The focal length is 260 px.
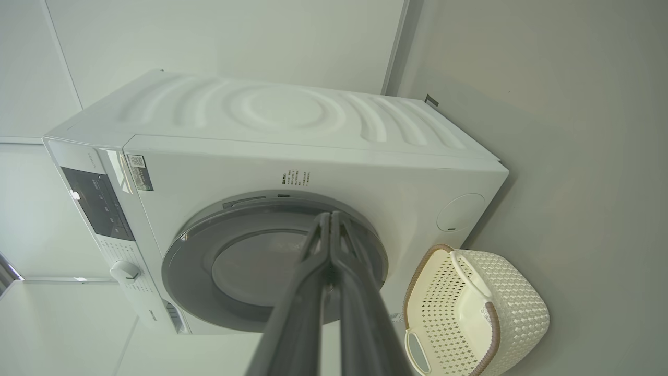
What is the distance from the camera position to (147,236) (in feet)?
1.309

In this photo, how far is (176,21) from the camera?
0.746m

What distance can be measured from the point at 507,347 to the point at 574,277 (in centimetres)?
13.6

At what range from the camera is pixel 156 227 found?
1.276 feet

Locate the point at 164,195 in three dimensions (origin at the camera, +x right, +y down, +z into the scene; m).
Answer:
(-0.234, 0.008, 0.356)

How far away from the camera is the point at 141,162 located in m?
0.324

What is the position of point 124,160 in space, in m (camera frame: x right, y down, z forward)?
(-0.262, -0.037, 0.319)

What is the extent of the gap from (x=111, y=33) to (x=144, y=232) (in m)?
0.722

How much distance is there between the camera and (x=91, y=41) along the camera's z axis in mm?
721

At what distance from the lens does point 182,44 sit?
78.4 cm

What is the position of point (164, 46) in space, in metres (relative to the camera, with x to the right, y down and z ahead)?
(-0.519, -0.437, 0.777)

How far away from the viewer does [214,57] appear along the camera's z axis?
0.819 meters

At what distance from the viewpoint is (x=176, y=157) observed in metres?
0.326

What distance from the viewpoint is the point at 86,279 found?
1.156 meters
